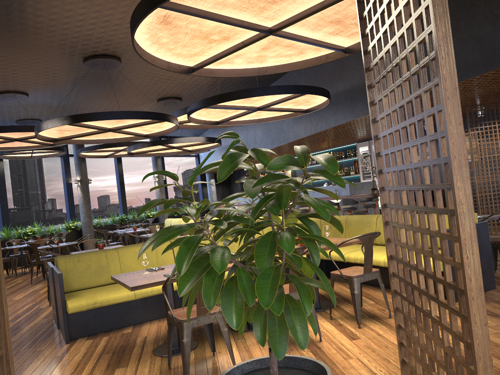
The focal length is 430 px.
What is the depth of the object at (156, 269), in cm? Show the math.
Opposite edges: (146, 270), (164, 267)
Real size ≈ 19.0 cm
Size in the image = √((164 - 146)² + (270 - 267)²) = 18 px
Distance = focal length × real size / size in the image = 430 × 19.0 / 18 = 453.9 cm
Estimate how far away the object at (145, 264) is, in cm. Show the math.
Opposite edges: (145, 253), (144, 273)
Real size ≈ 20.2 cm
Size in the image = √((145 - 144)² + (273 - 253)²) = 20 px
Distance = focal length × real size / size in the image = 430 × 20.2 / 20 = 434.3 cm
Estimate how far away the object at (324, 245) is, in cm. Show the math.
Opposite edges: (317, 244), (335, 245)
Real size ≈ 20.3 cm
Size in the image = √((335 - 317)² + (245 - 244)²) = 18 px
Distance = focal length × real size / size in the image = 430 × 20.3 / 18 = 484.9 cm
